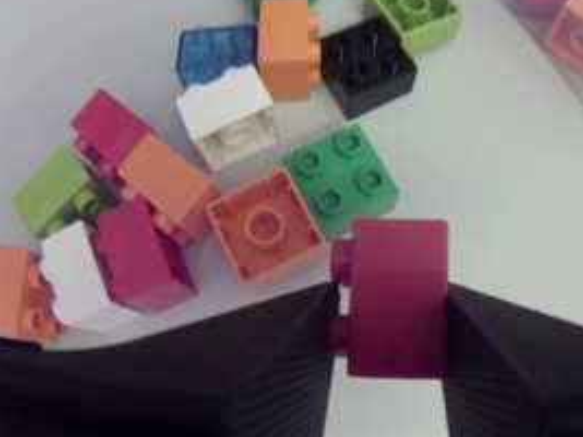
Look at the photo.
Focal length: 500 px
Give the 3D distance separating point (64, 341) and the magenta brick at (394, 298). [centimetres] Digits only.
15
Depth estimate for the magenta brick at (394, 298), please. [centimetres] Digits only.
9
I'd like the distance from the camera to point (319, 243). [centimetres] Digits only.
17
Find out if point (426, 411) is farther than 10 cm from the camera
Yes.
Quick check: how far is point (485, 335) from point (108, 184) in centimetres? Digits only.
17
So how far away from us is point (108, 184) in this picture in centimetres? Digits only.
19
